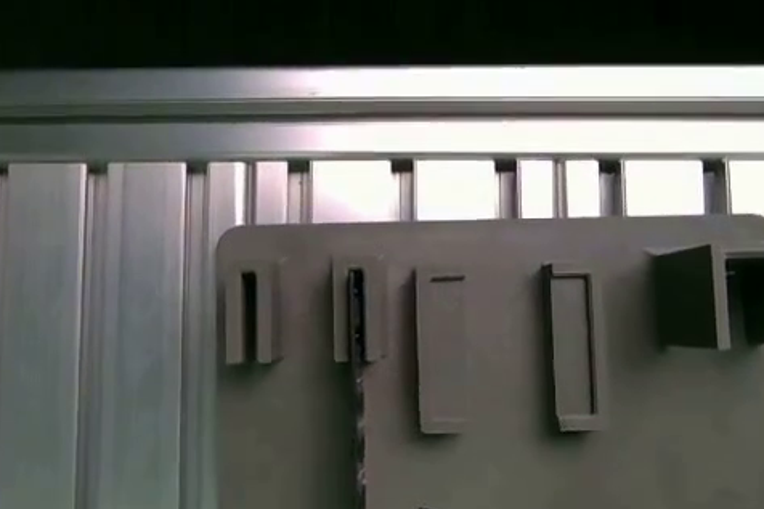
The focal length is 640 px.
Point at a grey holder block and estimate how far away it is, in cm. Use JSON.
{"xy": [575, 320], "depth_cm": 22.2}
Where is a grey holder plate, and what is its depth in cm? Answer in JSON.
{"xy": [578, 389], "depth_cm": 22.0}
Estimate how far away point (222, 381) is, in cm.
23.3
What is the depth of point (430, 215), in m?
0.241
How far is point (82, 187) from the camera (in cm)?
24.4
